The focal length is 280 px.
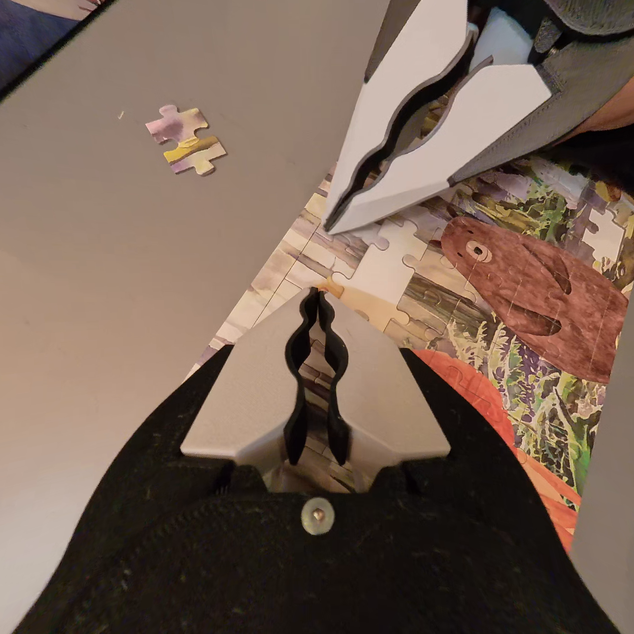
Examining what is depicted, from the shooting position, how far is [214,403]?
7.6cm

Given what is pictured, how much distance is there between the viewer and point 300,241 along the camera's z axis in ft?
0.53

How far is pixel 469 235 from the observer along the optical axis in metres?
0.18

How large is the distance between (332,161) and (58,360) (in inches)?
7.04

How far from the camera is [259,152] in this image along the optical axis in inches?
6.76

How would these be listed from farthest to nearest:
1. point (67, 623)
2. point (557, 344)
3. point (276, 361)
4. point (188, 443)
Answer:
point (557, 344), point (276, 361), point (188, 443), point (67, 623)

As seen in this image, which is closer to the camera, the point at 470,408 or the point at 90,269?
the point at 470,408

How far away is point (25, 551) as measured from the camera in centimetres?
11.2

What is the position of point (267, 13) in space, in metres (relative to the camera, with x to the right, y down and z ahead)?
(-0.033, -0.205, 0.197)

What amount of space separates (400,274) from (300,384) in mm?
111

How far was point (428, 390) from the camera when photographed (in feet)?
0.26

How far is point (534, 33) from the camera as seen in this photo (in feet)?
0.35

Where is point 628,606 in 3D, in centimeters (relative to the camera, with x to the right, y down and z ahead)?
(16.5, 15.4, 14.1)

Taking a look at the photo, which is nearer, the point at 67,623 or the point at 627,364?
the point at 67,623

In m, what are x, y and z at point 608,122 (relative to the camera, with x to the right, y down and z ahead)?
(0.146, -0.096, 0.140)

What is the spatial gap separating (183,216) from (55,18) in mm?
127

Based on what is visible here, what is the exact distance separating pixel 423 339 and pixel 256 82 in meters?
0.19

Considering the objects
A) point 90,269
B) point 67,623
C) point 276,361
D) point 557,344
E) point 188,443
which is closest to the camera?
point 67,623

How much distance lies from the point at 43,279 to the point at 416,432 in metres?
0.17

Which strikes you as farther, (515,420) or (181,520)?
(515,420)

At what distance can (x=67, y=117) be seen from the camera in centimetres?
15.8

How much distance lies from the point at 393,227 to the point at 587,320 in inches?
5.56

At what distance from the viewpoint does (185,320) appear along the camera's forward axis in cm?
14.3
